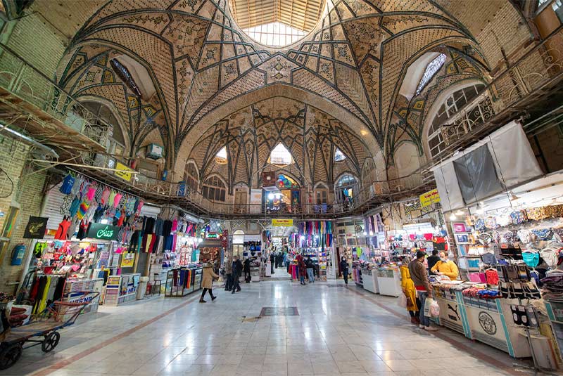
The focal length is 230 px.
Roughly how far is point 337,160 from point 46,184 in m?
18.0

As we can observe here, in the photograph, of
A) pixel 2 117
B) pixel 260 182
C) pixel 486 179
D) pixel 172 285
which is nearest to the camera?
pixel 2 117

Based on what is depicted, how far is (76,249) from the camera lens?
873cm

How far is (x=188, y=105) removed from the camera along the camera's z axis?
14164 mm

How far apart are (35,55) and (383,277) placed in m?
13.7

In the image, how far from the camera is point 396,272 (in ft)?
31.5

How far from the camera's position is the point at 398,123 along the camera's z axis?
13625 mm

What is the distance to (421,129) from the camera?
496 inches

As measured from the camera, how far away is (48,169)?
7.52 meters

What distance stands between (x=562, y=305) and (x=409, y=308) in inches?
116

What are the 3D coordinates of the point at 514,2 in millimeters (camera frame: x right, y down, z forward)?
(6220, -4953, 6109)

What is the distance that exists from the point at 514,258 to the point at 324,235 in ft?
45.8

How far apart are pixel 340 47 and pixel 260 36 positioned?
5.54m

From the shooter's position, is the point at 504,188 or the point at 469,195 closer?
the point at 504,188

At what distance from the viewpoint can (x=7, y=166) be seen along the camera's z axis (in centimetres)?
538

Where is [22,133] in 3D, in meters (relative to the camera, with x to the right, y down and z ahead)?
(-6.42, -1.36, 5.67)

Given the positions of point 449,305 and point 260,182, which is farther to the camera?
point 260,182

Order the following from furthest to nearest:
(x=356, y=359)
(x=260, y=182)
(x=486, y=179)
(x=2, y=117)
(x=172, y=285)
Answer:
(x=260, y=182) > (x=172, y=285) > (x=486, y=179) > (x=2, y=117) > (x=356, y=359)

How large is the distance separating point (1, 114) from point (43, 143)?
160 cm

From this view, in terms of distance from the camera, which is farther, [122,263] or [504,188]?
[122,263]

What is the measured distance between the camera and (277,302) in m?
8.62

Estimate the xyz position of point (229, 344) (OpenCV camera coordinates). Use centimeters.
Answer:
(-104, 311, 455)

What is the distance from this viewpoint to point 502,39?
6531mm
